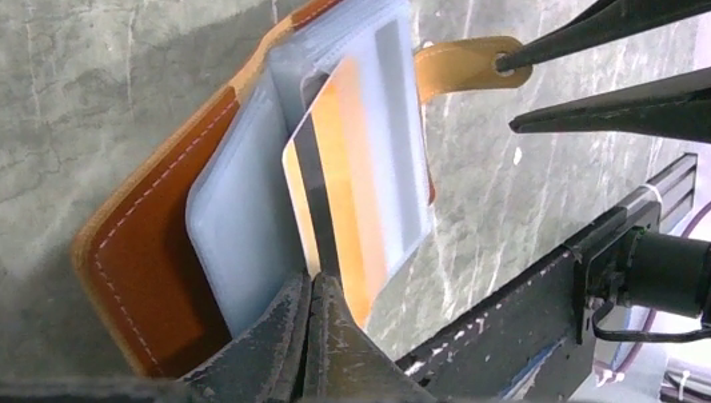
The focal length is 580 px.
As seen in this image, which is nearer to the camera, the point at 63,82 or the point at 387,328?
the point at 63,82

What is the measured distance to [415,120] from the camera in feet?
0.637

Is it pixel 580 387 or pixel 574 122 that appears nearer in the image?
pixel 574 122

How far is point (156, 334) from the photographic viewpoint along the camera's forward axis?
4.80 inches

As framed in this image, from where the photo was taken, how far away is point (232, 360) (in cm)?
8.7

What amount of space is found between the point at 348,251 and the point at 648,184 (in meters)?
0.481

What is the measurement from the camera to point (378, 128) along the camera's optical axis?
0.176 meters

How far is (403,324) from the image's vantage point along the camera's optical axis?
25.8 cm

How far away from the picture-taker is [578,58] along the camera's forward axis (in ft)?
1.211

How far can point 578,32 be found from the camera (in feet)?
0.596

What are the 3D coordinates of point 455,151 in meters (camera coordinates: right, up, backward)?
(0.046, 0.023, -0.271)

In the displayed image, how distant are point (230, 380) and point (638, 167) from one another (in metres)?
0.515

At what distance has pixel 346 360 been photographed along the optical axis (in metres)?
0.087

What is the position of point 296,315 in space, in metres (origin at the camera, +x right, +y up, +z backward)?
(-0.011, -0.022, -0.109)

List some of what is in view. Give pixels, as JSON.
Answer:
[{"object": "clear sleeve", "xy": [238, 214]}]

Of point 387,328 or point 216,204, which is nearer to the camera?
point 216,204

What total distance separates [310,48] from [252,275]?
63 millimetres

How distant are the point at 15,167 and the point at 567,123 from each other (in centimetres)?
16.5
